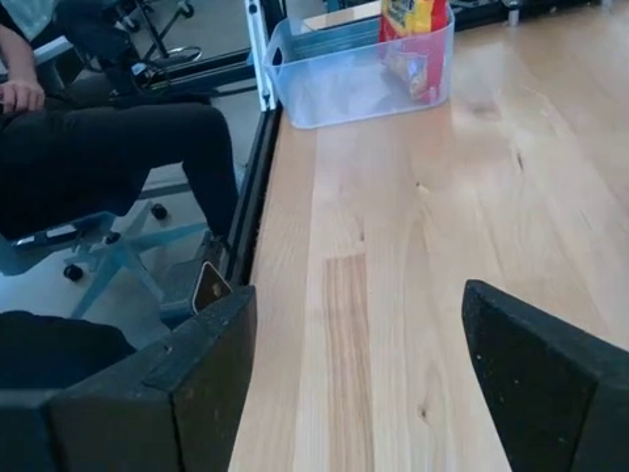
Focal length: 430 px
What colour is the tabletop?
Light wood brown
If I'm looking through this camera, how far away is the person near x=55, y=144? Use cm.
91.6 cm
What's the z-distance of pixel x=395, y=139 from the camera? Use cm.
43.0 cm
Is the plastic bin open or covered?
The plastic bin is open at the top.
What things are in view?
A wooden table, a plastic bin with a red and yellow package, dark gripper fingers, a wheeled chair and part of a seated person.
